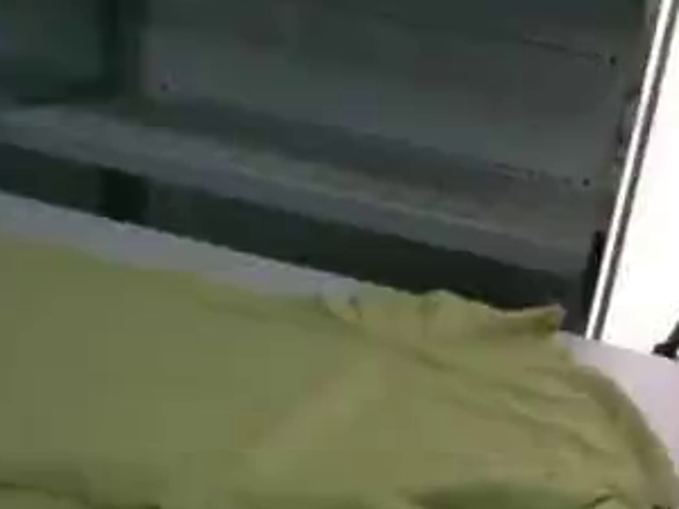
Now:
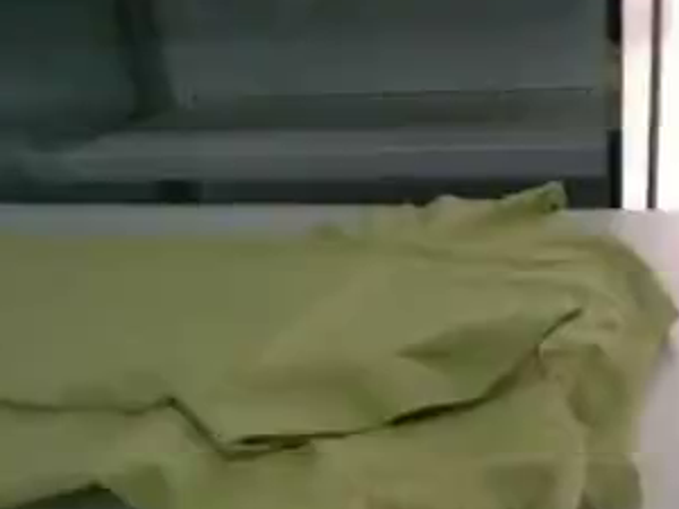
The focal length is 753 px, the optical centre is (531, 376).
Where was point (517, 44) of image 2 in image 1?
[508, 120]
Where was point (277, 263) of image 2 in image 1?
[264, 334]
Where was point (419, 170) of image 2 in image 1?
[389, 226]
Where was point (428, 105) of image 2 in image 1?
[409, 158]
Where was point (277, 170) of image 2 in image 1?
[243, 190]
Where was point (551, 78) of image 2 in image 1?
[534, 160]
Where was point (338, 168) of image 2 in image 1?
[309, 203]
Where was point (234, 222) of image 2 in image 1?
[215, 267]
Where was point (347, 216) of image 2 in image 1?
[338, 288]
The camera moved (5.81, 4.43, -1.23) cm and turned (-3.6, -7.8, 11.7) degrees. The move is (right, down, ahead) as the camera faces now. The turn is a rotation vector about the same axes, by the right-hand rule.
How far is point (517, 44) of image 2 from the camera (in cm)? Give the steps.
In image 1: (508, 120)
Lens distortion: small
Without the rotation = (508, 120) rotated by (3.6, 7.8, -11.7) degrees = (553, 66)
Disparity in x = 553 − 517 = 36 px
Pixels from centre = 553 − 531 = 22 px
Depth = (focal length × move right − pixels from centre × move ahead) / disparity = (753 × 5.81 − 22 × (-1.23)) / 36 = (4374.93 − (-27.06)) / 36 = 4401.99 / 36 = 122.3 cm
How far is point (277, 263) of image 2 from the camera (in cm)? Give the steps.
In image 1: (264, 334)
Lens distortion: small
Without the rotation = (264, 334) rotated by (3.6, 7.8, -11.7) degrees = (366, 332)
Disparity in x = 366 − 277 = 89 px
Pixels from centre = 366 − 531 = -165 px
Depth = (focal length × move right − pixels from centre × move ahead) / disparity = (753 × 5.81 − (-165) × (-1.23)) / 89 = (4374.93 − 202.95) / 89 = 4171.98 / 89 = 46.9 cm
